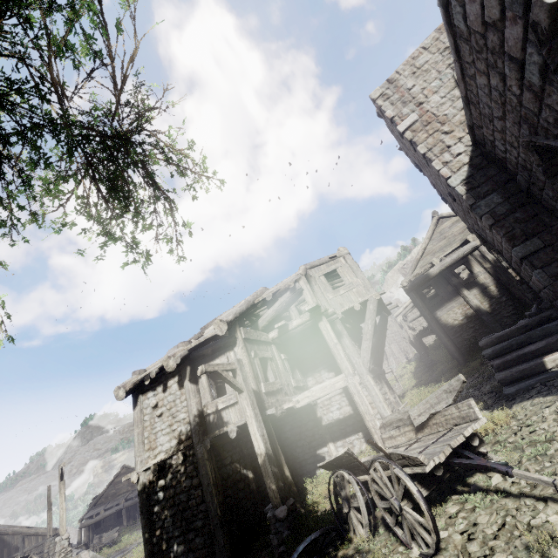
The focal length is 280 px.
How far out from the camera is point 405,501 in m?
4.01

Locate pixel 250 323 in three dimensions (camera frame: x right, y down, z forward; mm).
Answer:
(-1823, 2833, 17953)

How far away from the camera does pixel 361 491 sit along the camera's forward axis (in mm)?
5484

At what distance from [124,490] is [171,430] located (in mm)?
35936

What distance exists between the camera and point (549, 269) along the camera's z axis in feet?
23.9

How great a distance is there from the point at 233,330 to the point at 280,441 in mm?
6282

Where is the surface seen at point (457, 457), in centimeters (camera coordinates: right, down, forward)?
(293, 293, 458)

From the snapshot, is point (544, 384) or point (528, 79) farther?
point (544, 384)

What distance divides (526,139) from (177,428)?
40.1 ft

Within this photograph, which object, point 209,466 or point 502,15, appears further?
point 209,466

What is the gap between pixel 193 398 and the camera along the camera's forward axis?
9508 mm

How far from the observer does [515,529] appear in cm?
332

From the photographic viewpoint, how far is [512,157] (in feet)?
22.9

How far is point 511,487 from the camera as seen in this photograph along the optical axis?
4023mm

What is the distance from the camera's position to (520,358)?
8.20 m

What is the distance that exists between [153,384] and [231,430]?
3.90 metres

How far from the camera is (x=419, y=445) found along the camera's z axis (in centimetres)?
520

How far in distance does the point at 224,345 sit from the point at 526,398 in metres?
8.46

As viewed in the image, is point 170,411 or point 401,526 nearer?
point 401,526

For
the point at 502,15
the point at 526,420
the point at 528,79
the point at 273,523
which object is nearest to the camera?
the point at 502,15

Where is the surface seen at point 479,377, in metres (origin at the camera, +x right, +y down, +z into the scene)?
(8.21, 4.01, 11.40)

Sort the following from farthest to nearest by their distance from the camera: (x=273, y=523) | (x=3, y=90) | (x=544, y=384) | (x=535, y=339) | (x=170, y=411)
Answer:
(x=170, y=411)
(x=535, y=339)
(x=544, y=384)
(x=273, y=523)
(x=3, y=90)

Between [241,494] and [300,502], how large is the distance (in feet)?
8.55
